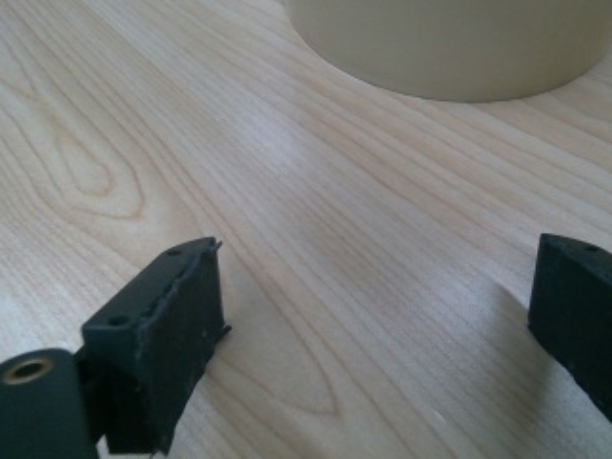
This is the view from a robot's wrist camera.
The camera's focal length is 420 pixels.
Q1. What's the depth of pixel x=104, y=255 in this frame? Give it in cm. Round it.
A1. Approx. 12 cm.

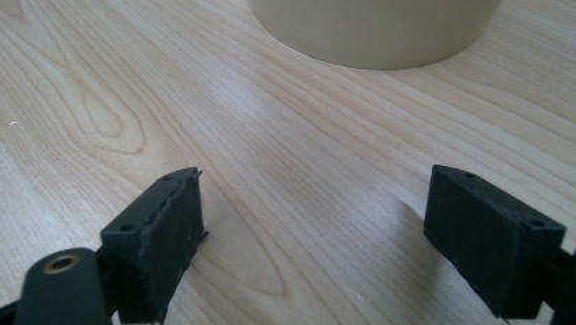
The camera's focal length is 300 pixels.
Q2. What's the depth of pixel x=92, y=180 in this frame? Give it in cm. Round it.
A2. Approx. 11 cm.

